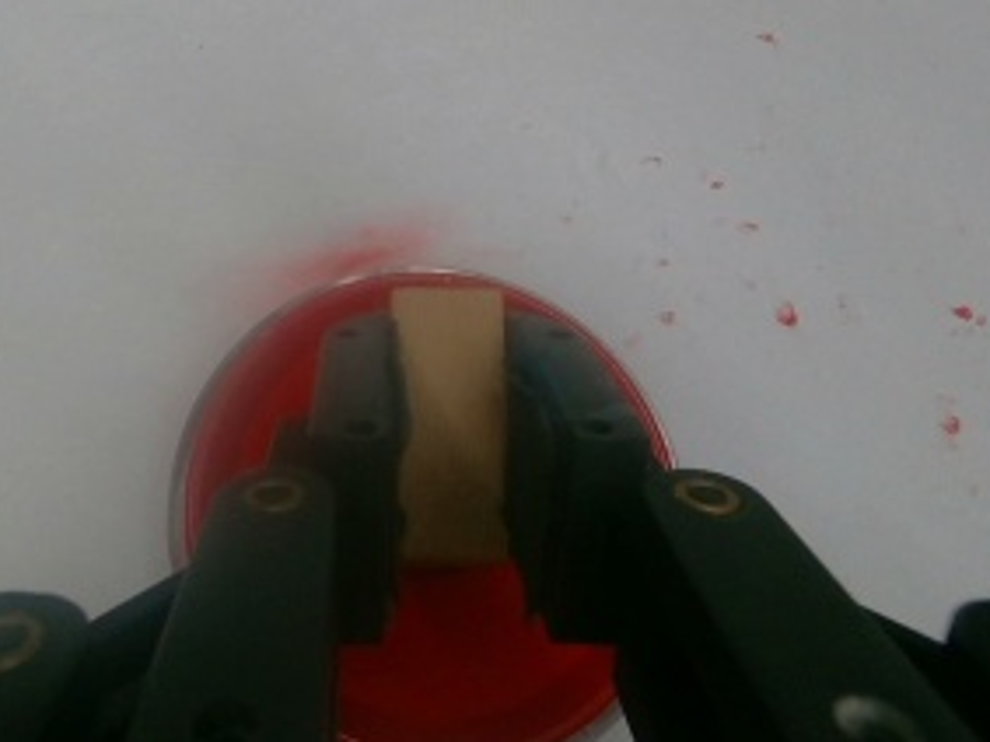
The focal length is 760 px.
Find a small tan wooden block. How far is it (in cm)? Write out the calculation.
Location: (449, 320)
Edges: (447, 287), (457, 563)
Apparent size = √((457 − 447)² + (563 − 287)²) = 276 px
Actual size ≈ 3.6 cm
Distance = focal length × actual size ÷ apparent size = 760 × 3.6 ÷ 276 = 9.9 cm
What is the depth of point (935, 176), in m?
0.168
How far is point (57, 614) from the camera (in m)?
0.062
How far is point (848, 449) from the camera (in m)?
0.142
